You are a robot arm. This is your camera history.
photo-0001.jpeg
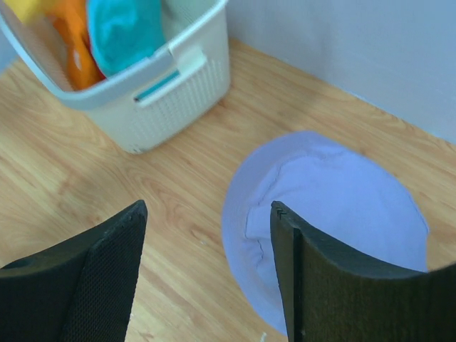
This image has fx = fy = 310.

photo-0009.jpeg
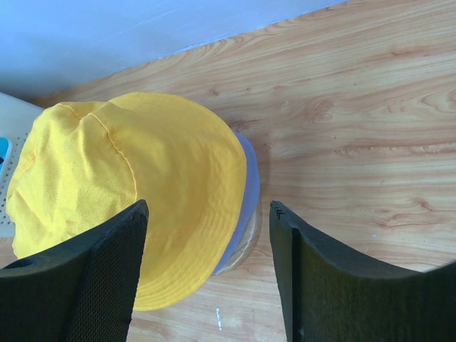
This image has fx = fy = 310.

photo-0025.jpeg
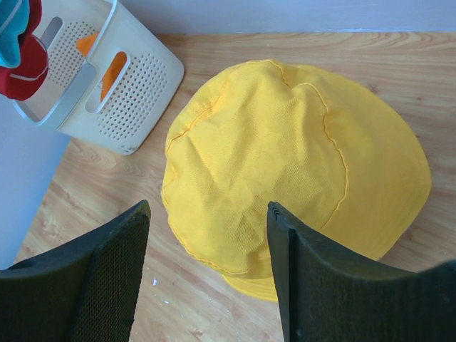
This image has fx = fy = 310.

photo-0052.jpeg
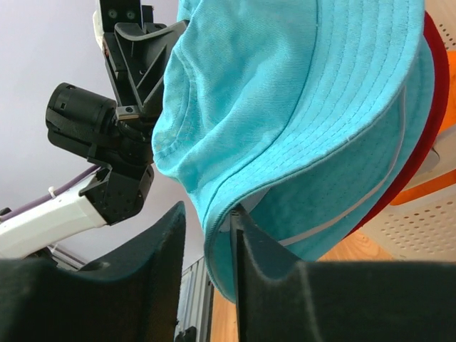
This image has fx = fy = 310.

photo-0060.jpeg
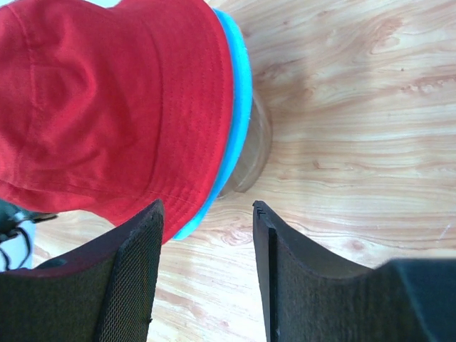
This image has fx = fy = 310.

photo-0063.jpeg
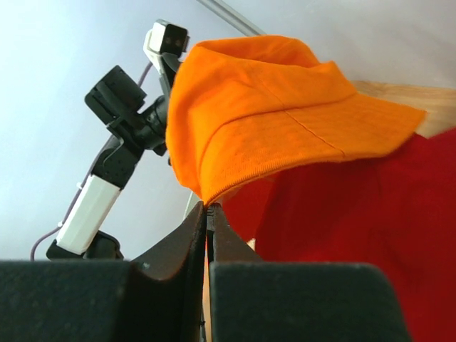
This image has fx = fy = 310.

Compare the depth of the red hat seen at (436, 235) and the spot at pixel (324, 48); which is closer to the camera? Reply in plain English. The red hat seen at (436, 235) is nearer the lens.
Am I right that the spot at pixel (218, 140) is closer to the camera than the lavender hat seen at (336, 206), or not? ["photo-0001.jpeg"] no
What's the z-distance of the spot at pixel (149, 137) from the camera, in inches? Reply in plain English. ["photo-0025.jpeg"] Roughly 25.0 inches from the viewpoint.
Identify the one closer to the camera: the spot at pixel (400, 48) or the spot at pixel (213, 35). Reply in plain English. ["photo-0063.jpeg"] The spot at pixel (400, 48) is closer.
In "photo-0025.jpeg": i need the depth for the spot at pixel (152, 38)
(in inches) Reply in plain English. The camera is 21.6 inches from the spot at pixel (152, 38).
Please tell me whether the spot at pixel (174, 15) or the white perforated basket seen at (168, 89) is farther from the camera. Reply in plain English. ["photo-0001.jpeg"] That would be the spot at pixel (174, 15).
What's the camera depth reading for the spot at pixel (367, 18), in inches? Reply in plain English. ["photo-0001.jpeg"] I'd estimate 15.8 inches.
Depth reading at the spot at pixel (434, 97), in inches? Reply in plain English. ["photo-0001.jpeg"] 17.2 inches from the camera.
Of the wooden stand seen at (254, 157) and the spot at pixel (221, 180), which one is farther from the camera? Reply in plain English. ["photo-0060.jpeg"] The farther one is the wooden stand seen at (254, 157).
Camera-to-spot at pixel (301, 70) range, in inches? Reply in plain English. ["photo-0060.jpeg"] I'd say 12.9 inches.
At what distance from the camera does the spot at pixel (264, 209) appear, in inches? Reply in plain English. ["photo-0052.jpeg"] 6.1 inches, roughly.
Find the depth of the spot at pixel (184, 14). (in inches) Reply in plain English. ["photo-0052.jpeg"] The spot at pixel (184, 14) sits about 8.0 inches away.
